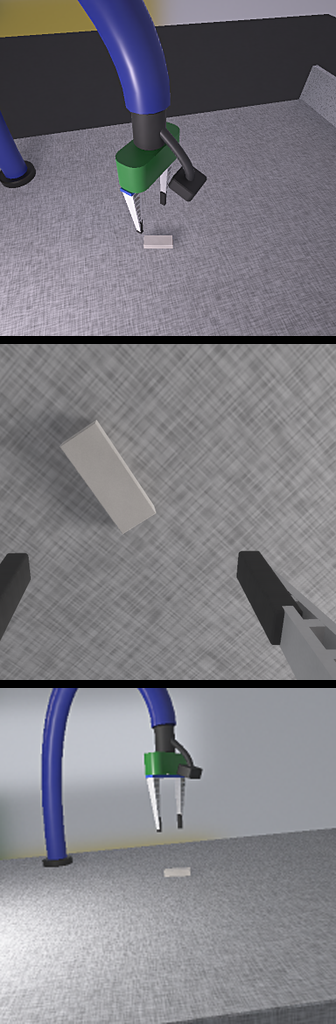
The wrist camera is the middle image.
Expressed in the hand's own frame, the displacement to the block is 0.6 inches left, 0.3 inches up and 3.8 inches forward.
